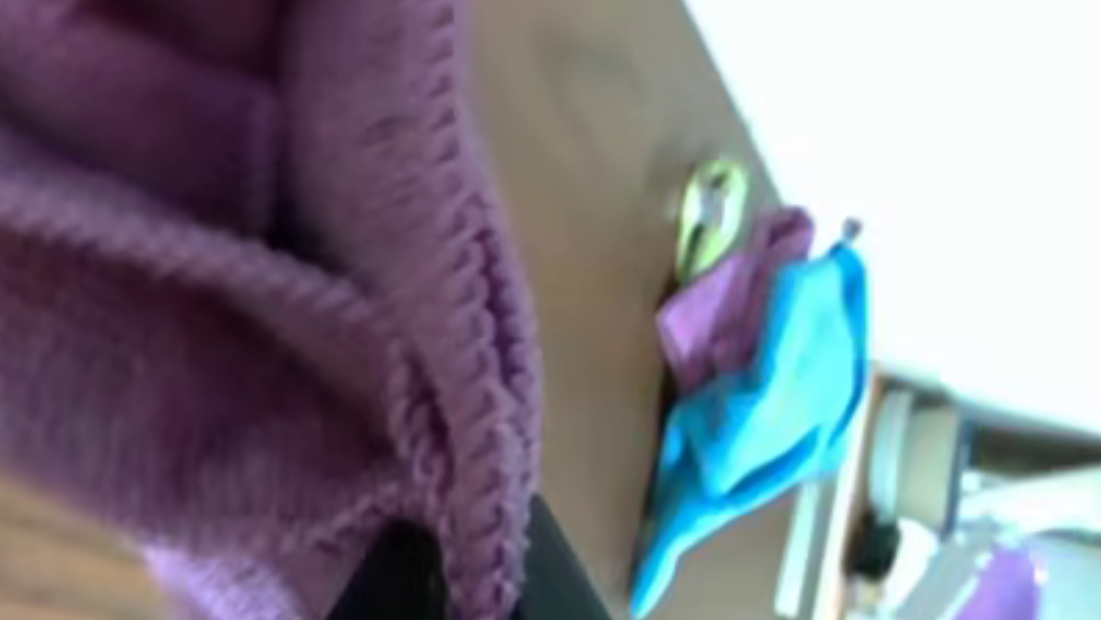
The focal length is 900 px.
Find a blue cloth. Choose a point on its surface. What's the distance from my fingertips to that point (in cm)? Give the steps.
Where the fingertips would meet: pixel (451, 537), depth ~ 9.5 cm
Blue cloth: pixel (759, 427), depth ~ 48.5 cm
Forward = object depth - fingertip depth = 48.5 - 9.5 = 39.0 cm
Right of the fingertips ~ 16.3 cm
Down from the fingertips ~ 7.9 cm
Total distance = sqrt(forward**2 + right**2 + down**2) = sqrt(39.0**2 + 16.3**2 + 7.9**2) = 43.0 cm
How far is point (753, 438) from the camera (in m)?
0.487
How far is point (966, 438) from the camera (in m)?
1.239
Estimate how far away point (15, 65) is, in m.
0.125
